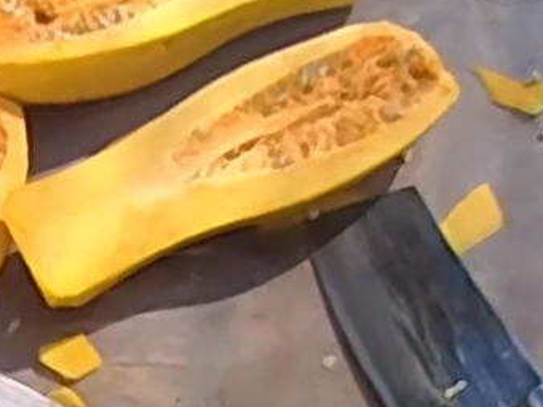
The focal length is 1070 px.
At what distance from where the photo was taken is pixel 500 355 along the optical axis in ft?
1.973

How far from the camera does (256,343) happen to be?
642mm

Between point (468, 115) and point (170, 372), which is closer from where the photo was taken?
point (170, 372)

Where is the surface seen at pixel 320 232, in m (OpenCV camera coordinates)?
(0.031, 0.018, 0.684)

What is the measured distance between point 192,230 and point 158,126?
8.5 centimetres

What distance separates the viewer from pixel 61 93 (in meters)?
0.736

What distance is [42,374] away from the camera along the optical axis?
0.626 meters

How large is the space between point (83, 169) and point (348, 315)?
18.8 centimetres

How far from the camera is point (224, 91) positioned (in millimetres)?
695

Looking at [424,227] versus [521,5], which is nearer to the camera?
[424,227]

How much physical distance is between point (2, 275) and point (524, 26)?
1.364ft

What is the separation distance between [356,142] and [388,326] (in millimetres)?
117

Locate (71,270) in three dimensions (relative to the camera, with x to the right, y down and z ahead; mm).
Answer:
(-118, 39, 628)

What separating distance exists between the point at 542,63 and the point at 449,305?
245mm

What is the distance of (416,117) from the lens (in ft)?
2.220

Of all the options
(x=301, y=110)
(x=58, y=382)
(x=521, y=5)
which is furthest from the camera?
(x=521, y=5)

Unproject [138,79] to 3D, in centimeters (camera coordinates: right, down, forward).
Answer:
(-9.4, -8.8, 75.0)

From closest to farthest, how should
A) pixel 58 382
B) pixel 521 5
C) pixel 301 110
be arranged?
pixel 58 382, pixel 301 110, pixel 521 5

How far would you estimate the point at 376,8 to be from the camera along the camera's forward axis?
2.723 ft

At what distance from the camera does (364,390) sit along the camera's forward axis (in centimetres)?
61.2

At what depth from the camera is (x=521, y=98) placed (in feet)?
2.432

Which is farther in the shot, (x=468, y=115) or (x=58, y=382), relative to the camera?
(x=468, y=115)

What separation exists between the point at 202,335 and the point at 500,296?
18.0 centimetres
